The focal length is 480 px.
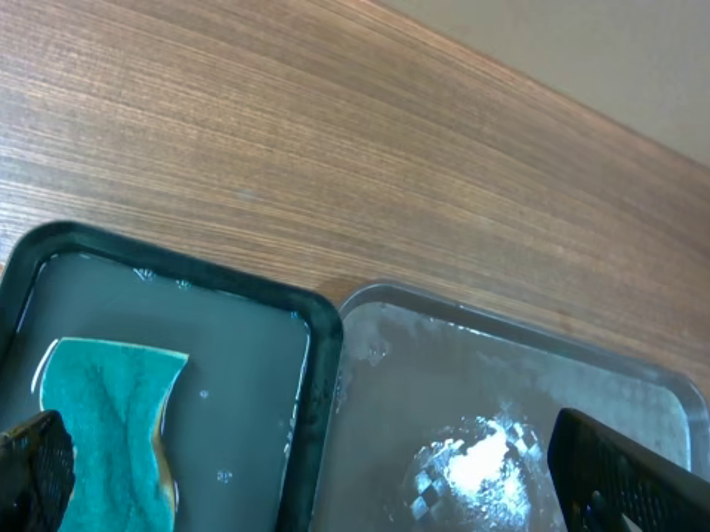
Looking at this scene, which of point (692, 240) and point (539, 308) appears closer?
point (539, 308)

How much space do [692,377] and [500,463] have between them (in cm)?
26.1

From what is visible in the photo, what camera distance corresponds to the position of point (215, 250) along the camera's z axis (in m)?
0.312

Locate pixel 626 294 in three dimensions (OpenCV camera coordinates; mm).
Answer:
(260, 28, 485)

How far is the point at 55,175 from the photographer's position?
0.905ft

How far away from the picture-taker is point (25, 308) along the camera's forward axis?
249mm

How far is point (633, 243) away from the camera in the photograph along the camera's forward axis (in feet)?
1.662

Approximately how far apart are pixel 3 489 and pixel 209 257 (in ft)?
0.804

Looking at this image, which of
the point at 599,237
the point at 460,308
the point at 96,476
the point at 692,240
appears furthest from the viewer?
the point at 692,240

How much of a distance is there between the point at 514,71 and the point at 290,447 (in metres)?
0.402

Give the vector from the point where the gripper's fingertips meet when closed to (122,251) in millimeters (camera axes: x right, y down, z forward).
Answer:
(-123, -42, 167)

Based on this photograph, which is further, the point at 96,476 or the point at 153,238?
the point at 153,238

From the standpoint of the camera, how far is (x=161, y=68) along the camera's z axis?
32.1 cm

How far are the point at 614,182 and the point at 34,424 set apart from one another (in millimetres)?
551

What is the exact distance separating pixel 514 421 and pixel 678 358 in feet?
0.738

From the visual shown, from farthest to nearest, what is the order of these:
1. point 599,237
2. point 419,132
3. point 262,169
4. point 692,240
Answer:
point 692,240 > point 599,237 > point 419,132 > point 262,169

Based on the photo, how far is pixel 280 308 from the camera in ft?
1.030

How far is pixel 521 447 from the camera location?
38.8 centimetres

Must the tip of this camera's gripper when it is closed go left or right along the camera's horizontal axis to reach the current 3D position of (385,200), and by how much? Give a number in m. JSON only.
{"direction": "right", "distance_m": 0.033}

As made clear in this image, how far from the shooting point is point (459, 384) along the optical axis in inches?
14.70

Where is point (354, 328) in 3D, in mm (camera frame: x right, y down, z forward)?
(-1, 45, 342)

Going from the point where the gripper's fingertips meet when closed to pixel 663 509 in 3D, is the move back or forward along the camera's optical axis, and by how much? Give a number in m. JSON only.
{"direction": "back", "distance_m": 0.025}

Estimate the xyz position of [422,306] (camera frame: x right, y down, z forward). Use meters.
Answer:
(0.049, 0.030, 0.364)

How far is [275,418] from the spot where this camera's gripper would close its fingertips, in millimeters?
220

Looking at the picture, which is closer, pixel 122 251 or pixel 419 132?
pixel 122 251

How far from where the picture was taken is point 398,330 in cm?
35.8

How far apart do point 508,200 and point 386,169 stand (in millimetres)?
124
